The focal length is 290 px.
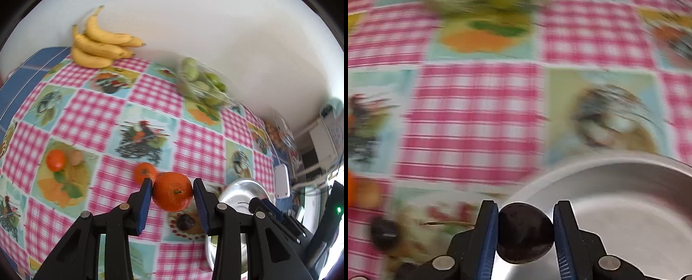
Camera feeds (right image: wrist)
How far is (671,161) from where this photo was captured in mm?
192

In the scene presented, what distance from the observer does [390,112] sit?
258 millimetres

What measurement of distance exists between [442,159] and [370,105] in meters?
0.106

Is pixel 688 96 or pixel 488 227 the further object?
pixel 688 96

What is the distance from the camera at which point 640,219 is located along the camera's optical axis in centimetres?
20.3

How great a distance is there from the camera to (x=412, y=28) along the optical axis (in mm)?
316

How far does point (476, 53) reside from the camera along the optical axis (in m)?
0.286

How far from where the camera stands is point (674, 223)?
0.649 feet

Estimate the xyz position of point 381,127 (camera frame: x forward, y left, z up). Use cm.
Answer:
(25.1, 13.2, 1.1)

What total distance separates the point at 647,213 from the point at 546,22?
23.0cm

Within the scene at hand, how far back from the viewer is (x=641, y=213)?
20.5 centimetres

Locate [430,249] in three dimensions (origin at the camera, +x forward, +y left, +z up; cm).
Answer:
(20.0, 6.8, -8.3)

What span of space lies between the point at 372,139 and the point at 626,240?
237 millimetres

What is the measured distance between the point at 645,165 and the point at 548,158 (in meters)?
0.078

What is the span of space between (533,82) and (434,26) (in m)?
0.149

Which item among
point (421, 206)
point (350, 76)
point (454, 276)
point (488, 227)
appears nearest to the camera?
point (454, 276)

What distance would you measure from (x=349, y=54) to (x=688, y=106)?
1.282 feet

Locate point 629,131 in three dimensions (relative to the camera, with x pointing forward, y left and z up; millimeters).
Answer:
(242, -97, 7)

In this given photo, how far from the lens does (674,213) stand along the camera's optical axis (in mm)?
199

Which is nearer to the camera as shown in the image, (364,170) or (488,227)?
(488,227)

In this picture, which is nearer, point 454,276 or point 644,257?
point 454,276

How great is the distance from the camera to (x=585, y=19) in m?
0.314

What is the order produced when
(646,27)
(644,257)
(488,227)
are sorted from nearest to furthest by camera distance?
(488,227)
(644,257)
(646,27)
